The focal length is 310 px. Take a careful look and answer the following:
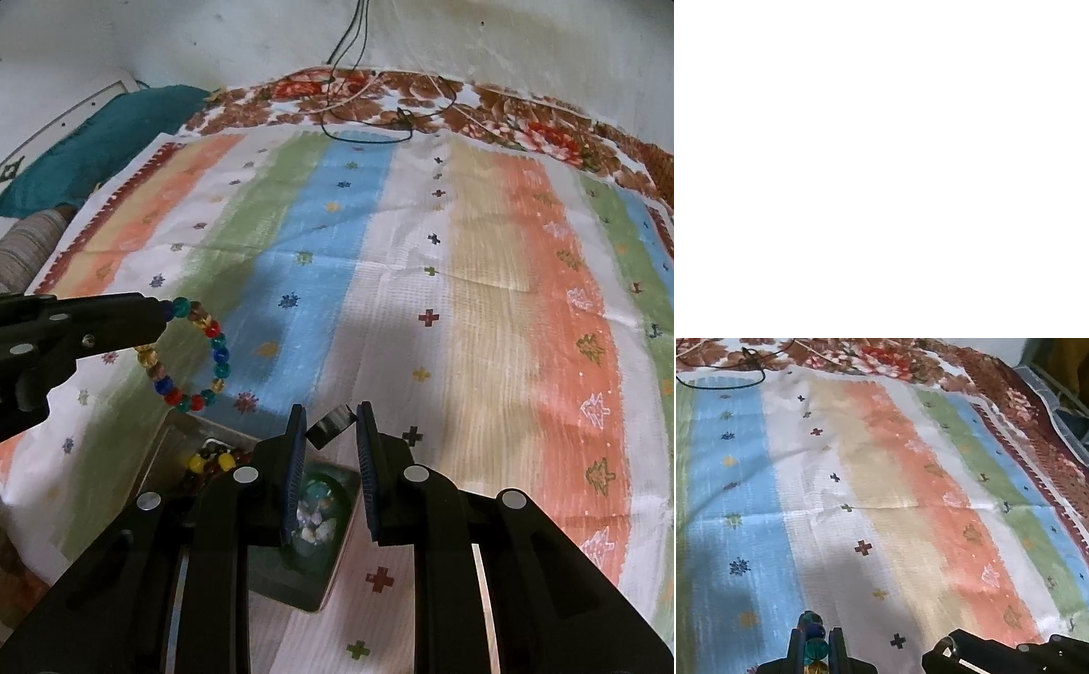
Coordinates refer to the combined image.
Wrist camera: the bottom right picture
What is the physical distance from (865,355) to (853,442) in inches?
16.48

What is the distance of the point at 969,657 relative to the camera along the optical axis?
0.522 ft

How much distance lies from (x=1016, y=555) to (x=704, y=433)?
1.719 feet

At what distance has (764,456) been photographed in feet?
1.33

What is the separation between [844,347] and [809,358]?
0.12m

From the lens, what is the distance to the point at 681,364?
525 millimetres

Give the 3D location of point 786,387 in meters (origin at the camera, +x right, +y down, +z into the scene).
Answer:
(-0.176, -0.245, 0.557)

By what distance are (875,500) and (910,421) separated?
0.28 metres

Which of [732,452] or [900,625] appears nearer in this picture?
[900,625]

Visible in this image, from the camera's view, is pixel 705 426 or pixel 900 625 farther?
pixel 705 426

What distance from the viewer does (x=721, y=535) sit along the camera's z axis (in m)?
0.30

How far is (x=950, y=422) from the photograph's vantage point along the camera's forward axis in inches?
27.83

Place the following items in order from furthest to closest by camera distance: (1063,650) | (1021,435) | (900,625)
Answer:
(1021,435), (900,625), (1063,650)

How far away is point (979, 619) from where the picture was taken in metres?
0.35

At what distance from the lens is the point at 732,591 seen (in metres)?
0.26

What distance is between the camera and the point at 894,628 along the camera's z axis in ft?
0.97

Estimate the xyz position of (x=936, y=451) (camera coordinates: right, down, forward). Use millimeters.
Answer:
(106, -107, 580)
